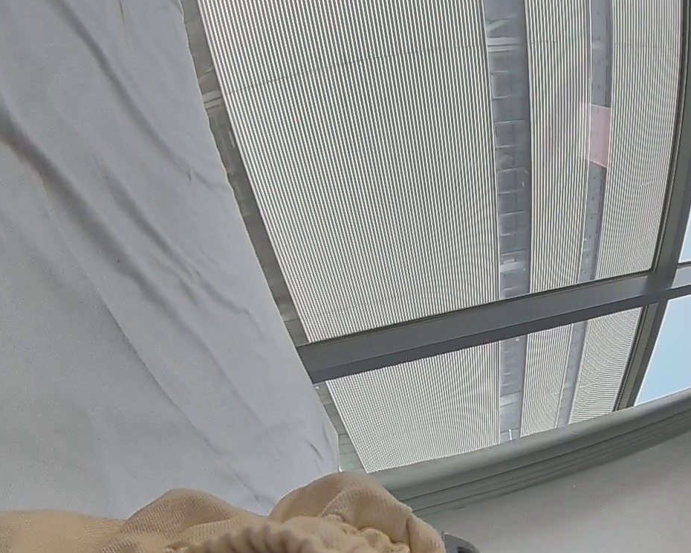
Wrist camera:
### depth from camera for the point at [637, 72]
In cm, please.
~105.9 centimeters

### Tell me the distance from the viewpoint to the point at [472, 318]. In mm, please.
~1475 millimeters

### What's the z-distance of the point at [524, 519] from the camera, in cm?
~167.4 centimeters

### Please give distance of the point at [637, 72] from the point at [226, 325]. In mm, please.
~1536 millimeters

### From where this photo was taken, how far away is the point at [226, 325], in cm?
~83.0 centimeters

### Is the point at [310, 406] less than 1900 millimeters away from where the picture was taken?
yes

